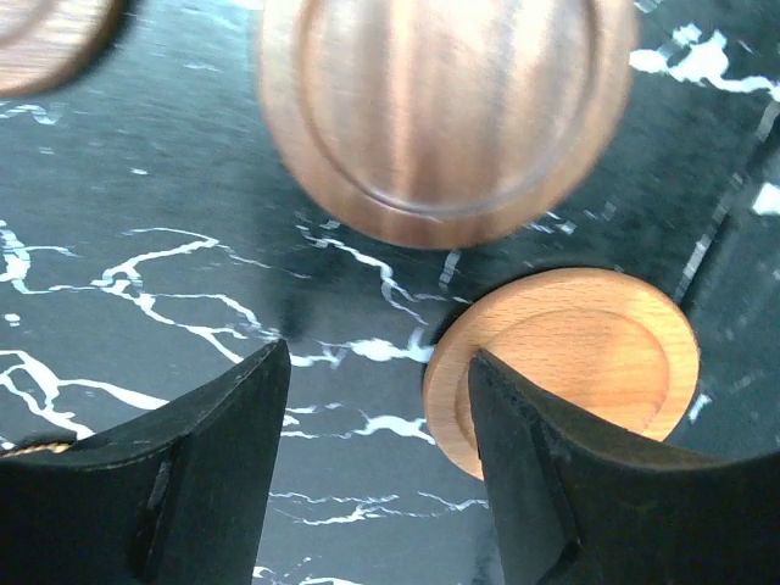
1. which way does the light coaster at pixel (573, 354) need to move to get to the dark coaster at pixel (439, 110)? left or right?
left
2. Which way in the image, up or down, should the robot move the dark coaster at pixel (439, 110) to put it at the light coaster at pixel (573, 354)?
down
